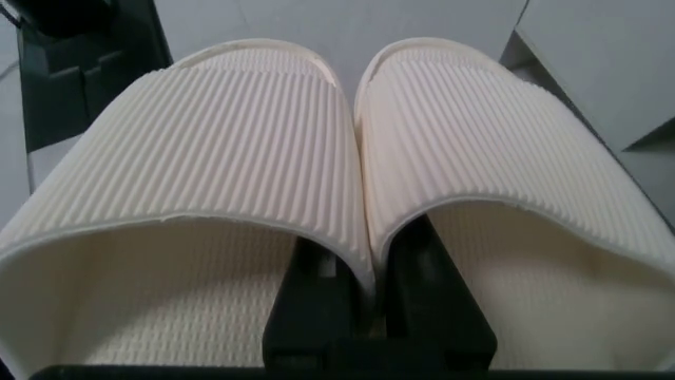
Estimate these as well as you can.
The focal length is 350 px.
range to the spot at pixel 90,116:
0.882 m
